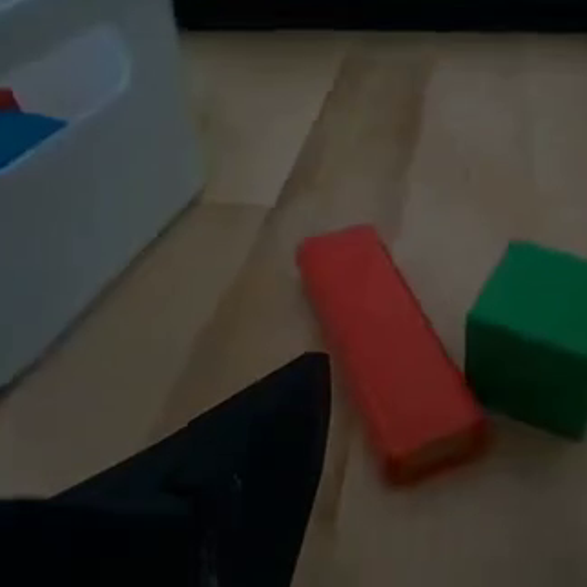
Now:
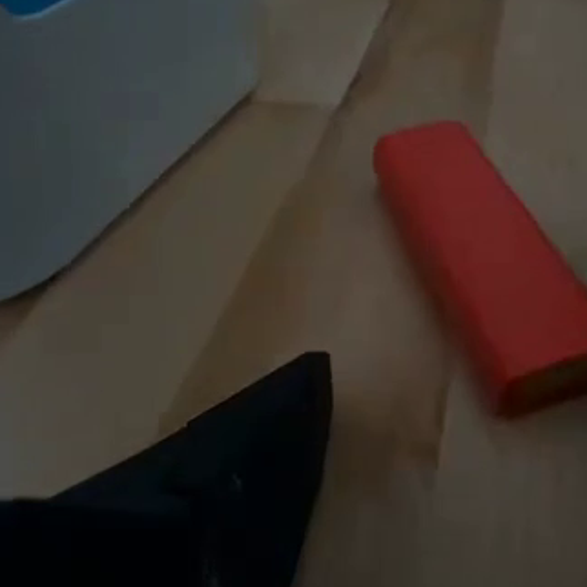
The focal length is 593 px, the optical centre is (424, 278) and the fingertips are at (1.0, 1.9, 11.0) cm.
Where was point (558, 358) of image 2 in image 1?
[432, 438]
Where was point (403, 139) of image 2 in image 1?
[320, 243]
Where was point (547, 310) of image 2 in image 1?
[425, 396]
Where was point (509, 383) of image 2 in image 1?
[393, 462]
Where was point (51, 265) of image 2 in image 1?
[12, 369]
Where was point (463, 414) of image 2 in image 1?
[361, 487]
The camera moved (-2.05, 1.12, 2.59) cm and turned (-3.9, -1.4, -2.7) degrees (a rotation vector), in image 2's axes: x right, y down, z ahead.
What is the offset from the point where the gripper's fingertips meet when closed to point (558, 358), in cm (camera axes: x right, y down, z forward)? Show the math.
Match in image 1: (432, 438)
Lens distortion: small
With the camera's turn undone = (432, 438) rotated by (3.9, 1.4, 2.7) degrees = (440, 396)
Parallax in x = 440 − 558 = -118 px
Pixels from centre = 440 − 424 = 16 px
Depth = (focal length × move right − pixels from centre × move ahead) / parallax = (593 × (-2.05) − 16 × 2.59) / (-118) = (-1215.65 − 41.44) / (-118) = -1257.09 / (-118) = 10.7 cm
Right of the camera = (x − centre x) × depth / focal length = (558 − 424) × 10.7 / 593 = 2.4 cm
Down from the camera = (y − centre y) × depth / focal length = (358 − 278) × 10.7 / 593 = 1.4 cm
From the fingertips = (right, down, depth) − fingertips = (2.4, 1.4, 10.7) − (1.0, 1.9, 11.0) = (1.4, -0.5, -0.3) cm
Between the fingers? yes
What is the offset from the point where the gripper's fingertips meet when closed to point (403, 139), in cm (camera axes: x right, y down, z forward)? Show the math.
Match in image 1: (320, 243)
Lens distortion: small
With the camera's turn undone = (320, 243) rotated by (3.9, 1.4, 2.7) degrees = (337, 198)
Parallax in x = 337 − 403 = -66 px
Pixels from centre = 337 − 424 = -87 px
Depth = (focal length × move right − pixels from centre × move ahead) / parallax = (593 × (-2.05) − (-87) × 2.59) / (-66) = (-1215.65 − (-225.33)) / (-66) = -990.32 / (-66) = 15.0 cm
Right of the camera = (x − centre x) × depth / focal length = (403 − 424) × 15.0 / 593 = -0.5 cm
Down from the camera = (y − centre y) × depth / focal length = (139 − 278) × 15.0 / 593 = -3.5 cm
From the fingertips = (right, down, depth) − fingertips = (-0.5, -3.5, 15.0) − (1.0, 1.9, 11.0) = (-1.5, -5.4, 4.0) cm
Between the fingers? no
